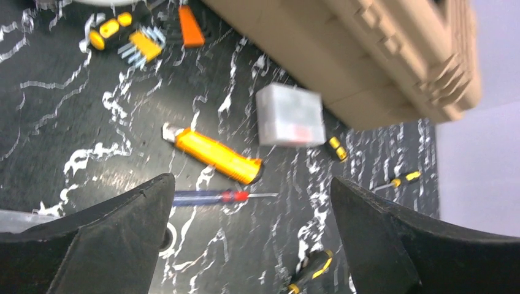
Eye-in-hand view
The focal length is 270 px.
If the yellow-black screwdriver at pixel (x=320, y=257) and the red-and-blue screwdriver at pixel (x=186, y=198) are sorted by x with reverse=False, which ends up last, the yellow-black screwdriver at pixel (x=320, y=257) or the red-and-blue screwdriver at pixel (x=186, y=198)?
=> the yellow-black screwdriver
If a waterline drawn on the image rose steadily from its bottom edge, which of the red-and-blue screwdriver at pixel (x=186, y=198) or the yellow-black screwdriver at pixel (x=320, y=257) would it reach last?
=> the red-and-blue screwdriver
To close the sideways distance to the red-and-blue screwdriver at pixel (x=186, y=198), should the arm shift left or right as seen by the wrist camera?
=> left
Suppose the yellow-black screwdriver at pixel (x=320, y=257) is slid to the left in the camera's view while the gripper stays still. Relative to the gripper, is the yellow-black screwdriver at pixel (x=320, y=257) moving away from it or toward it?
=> toward it
